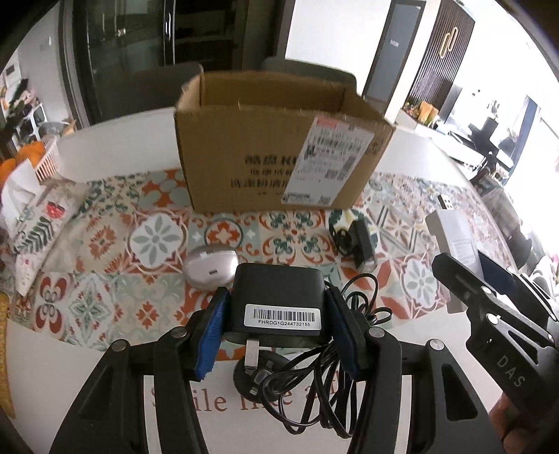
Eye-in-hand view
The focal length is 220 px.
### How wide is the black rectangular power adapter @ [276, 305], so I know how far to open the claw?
That'd be about 4.7 centimetres.

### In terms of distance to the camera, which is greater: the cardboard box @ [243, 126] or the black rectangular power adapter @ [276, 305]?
The cardboard box is further away.

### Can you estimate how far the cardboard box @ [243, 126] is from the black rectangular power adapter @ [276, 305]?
It's about 15.7 centimetres.

